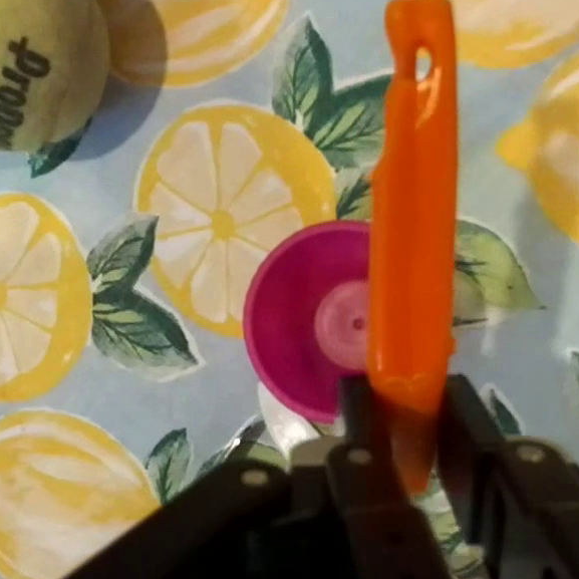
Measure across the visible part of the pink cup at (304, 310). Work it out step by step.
Actual span ≈ 5.6 cm
Edges: (301, 417), (308, 226)
Span in pixels = √((308 - 301)² + (417 - 226)²) = 191 px
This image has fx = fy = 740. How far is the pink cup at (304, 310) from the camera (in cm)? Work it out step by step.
Depth = focal length × actual span / span in pixels = 740 × 5.6 / 191 = 21.7 cm
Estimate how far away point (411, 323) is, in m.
0.151
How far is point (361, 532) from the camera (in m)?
0.099
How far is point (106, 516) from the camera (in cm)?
27.0
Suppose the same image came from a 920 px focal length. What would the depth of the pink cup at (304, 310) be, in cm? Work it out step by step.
Depth = focal length × actual span / span in pixels = 920 × 5.6 / 191 = 27.0 cm
